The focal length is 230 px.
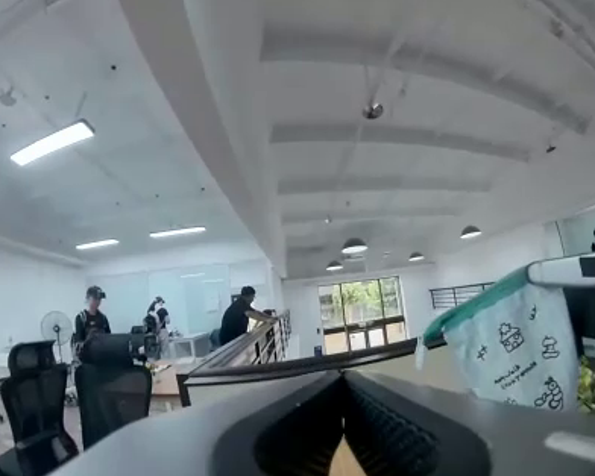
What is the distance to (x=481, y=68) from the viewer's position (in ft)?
6.288

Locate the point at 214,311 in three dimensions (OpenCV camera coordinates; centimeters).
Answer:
(-199.6, 169.6, 524.5)

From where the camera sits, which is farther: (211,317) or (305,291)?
(305,291)

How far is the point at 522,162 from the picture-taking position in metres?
3.568

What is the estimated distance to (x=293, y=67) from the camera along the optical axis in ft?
7.653

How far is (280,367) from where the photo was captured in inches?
31.26

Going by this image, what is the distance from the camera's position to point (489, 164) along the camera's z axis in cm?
392.3

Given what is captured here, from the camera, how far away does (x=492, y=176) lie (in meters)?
4.386

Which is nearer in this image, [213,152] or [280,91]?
[213,152]

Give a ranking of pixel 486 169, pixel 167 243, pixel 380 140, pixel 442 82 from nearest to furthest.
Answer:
pixel 442 82
pixel 380 140
pixel 486 169
pixel 167 243

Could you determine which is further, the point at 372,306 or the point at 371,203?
the point at 372,306

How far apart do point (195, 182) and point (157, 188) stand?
816 mm

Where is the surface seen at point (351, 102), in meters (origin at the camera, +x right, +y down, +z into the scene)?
(0.663, -1.866, 2.846)

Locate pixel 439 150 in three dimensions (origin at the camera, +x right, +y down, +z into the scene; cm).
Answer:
(261.5, -174.5, 371.2)

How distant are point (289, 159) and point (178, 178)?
2.126 metres

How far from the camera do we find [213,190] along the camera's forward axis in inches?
189.86

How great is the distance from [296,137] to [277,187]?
1.525m

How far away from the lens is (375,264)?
253.13 inches

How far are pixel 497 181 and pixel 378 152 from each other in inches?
145.02

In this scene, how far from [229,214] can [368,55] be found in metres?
4.564

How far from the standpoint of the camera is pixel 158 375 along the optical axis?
1589mm

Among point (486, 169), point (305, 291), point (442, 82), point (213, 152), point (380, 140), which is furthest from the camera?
point (305, 291)

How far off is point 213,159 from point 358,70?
6.886ft
